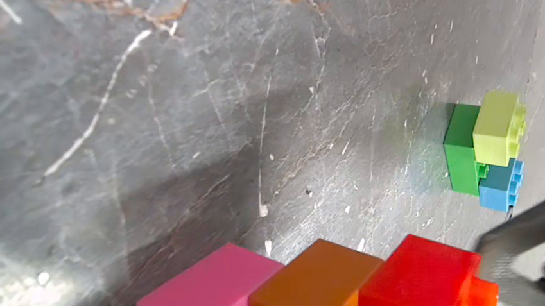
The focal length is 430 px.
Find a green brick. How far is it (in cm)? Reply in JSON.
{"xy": [498, 131], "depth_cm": 26.3}
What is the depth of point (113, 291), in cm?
8.9
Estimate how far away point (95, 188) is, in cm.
8.2
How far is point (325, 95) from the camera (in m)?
0.146
